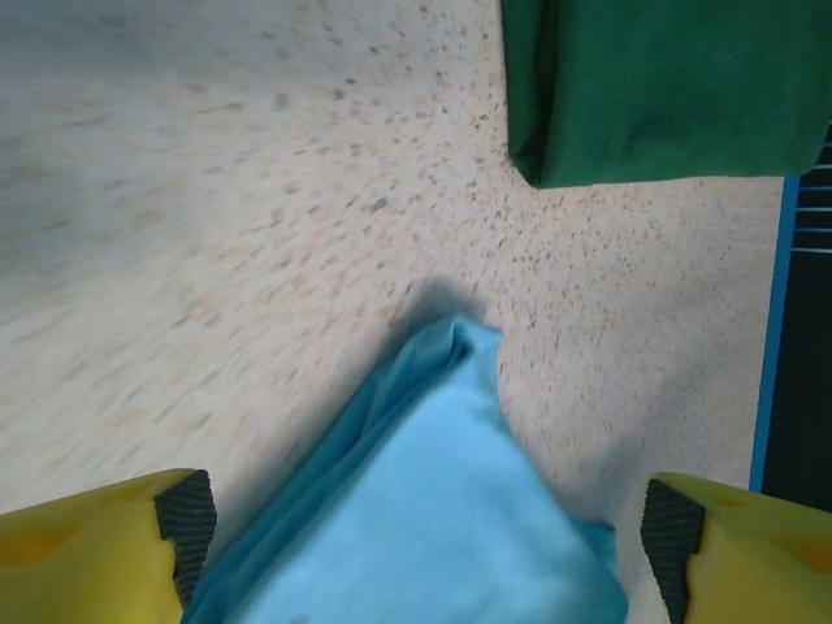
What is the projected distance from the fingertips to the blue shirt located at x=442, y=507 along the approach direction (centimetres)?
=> 7.6 centimetres along the approach axis.
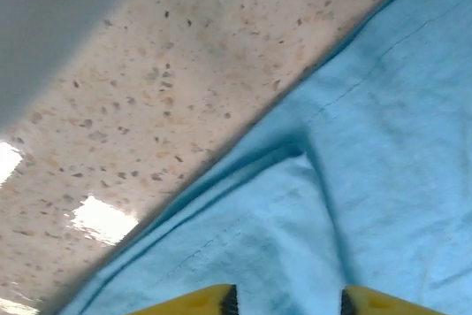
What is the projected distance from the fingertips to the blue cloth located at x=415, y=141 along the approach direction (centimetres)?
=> 8.0 centimetres along the approach axis.
